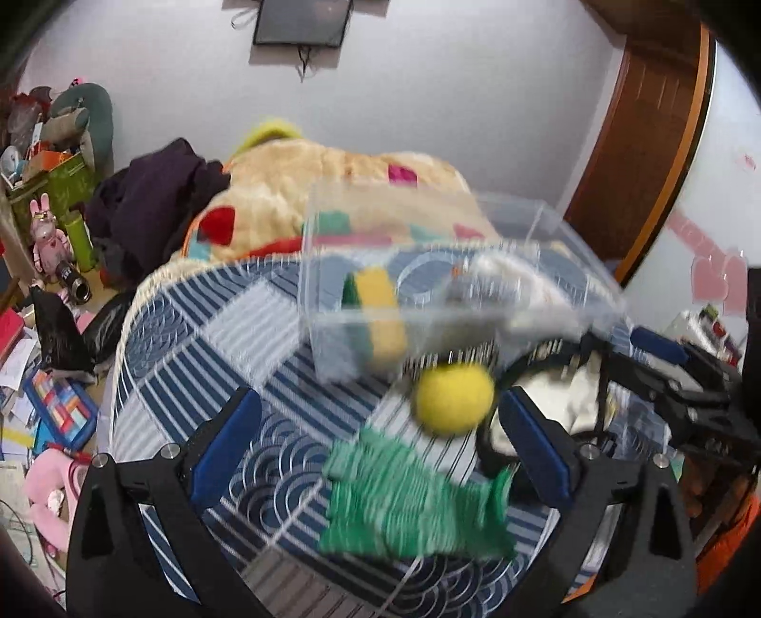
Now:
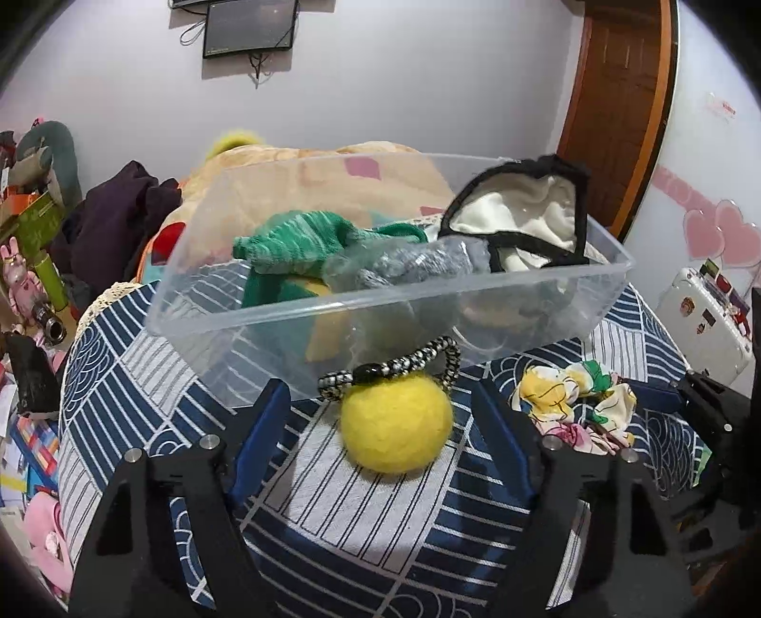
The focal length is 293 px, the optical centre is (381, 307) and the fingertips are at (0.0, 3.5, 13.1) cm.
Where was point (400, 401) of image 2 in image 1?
[461, 382]
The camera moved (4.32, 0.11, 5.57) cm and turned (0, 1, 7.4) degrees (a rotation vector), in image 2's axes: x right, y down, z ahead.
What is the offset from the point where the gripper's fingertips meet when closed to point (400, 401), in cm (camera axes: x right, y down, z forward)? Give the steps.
Same point in image 1: (461, 382)
Lens distortion: too large to triangulate
Estimated depth ≈ 10.5 cm
Right of the camera = (x - centre x) × depth / focal length = (400 - 381) × 10.5 / 293 = 0.7 cm
Down from the camera = (y - centre y) × depth / focal length = (401 - 307) × 10.5 / 293 = 3.4 cm
From the fingertips = (right, down, depth) - fingertips = (0.7, 3.4, 10.5) - (0.0, 3.5, 13.1) = (0.7, -0.1, -2.6) cm
Between the fingers? yes
